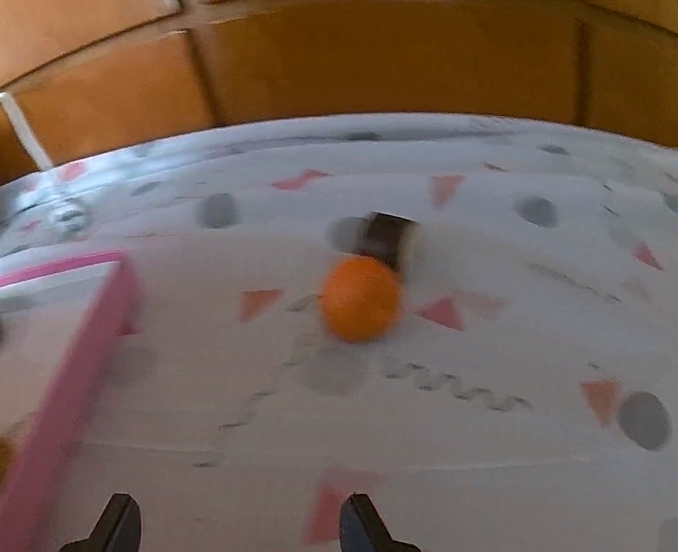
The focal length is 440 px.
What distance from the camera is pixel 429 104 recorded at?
42.3cm

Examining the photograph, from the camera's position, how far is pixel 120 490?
148mm

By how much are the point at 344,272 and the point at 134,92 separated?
359 millimetres

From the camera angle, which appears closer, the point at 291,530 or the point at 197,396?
the point at 291,530

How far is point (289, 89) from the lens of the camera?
41.9cm

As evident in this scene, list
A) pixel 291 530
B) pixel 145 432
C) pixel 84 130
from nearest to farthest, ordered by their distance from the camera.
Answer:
pixel 291 530
pixel 145 432
pixel 84 130

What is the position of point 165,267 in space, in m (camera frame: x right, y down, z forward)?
(-0.114, -0.009, 0.278)

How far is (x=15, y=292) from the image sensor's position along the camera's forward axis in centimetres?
25.3

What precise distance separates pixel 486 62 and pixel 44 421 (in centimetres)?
46.1

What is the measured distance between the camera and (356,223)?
29.5cm

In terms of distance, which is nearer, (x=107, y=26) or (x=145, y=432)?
(x=145, y=432)

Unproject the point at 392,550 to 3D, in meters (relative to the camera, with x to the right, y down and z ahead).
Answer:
(0.014, 0.057, 0.081)

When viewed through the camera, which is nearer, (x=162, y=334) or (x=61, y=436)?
(x=61, y=436)

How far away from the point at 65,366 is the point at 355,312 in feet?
0.442

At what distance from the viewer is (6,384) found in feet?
0.645

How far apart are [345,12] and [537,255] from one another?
28.0 cm

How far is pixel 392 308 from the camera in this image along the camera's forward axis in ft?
0.690

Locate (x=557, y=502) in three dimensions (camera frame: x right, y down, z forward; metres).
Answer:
(0.090, 0.079, 0.140)

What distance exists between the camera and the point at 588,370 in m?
0.192

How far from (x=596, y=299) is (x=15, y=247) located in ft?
1.606

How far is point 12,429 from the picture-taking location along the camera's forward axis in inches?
6.69

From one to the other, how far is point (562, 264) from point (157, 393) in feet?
0.818

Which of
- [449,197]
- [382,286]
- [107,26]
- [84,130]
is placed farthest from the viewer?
[84,130]
